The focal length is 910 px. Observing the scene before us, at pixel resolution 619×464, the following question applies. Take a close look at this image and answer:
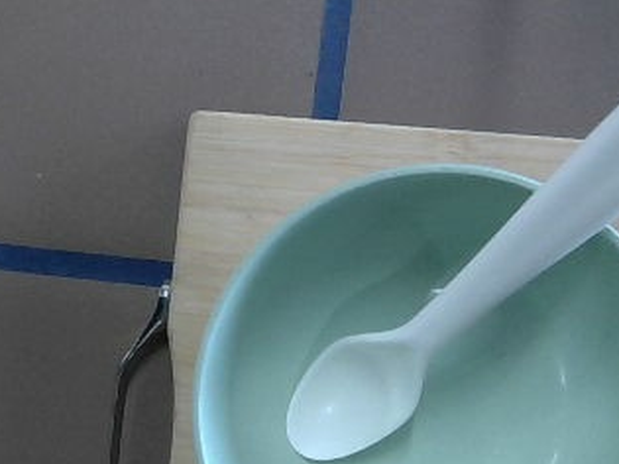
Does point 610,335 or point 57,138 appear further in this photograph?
point 57,138

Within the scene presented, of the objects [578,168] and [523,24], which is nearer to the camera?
[578,168]

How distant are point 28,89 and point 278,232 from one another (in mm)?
144

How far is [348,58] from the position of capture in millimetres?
342

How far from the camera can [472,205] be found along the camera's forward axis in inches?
10.41

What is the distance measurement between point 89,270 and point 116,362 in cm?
3.6

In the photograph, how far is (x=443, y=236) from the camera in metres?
0.281

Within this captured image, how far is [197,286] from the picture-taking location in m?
0.321

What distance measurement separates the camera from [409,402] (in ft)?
0.915

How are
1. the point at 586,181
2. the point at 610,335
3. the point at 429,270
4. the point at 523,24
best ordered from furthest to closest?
the point at 523,24 > the point at 429,270 > the point at 610,335 > the point at 586,181

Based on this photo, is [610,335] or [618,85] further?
[618,85]

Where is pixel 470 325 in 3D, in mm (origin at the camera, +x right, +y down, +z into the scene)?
(46, 27, 261)

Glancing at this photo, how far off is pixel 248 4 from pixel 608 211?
0.544 ft

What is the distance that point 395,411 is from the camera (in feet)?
0.926

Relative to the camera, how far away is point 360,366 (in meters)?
0.281

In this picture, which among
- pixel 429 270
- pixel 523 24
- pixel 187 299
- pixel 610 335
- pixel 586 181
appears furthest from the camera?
pixel 523 24

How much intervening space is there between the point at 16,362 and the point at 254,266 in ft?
0.428

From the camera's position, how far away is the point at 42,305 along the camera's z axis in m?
0.337

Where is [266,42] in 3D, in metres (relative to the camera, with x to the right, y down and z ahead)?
(-0.016, -0.070, 0.343)

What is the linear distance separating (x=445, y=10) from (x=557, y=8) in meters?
0.040

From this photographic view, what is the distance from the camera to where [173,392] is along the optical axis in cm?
33.2

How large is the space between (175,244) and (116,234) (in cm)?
2.9

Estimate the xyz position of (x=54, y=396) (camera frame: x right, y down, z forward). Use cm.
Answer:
(-9.6, 6.2, 33.5)
